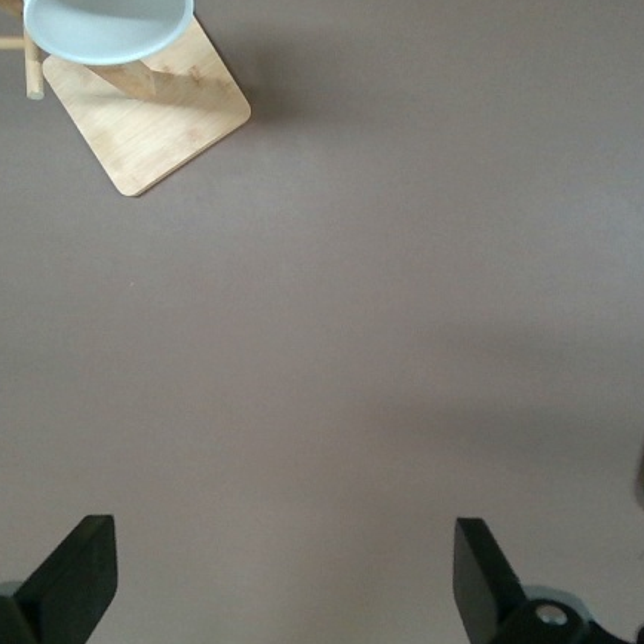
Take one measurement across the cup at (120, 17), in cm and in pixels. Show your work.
Real size ≈ 9.3 cm
Edge pixels: (24, 17), (192, 17)
Size in the image = 192 − 24 = 168 px
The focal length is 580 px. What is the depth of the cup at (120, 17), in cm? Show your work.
Depth = focal length × real size / size in the image = 580 × 9.3 / 168 = 32.1 cm
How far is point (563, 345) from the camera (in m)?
0.595
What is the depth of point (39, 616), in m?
0.114
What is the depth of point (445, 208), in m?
0.583
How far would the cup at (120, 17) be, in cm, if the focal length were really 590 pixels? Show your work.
Depth = focal length × real size / size in the image = 590 × 9.3 / 168 = 32.7 cm
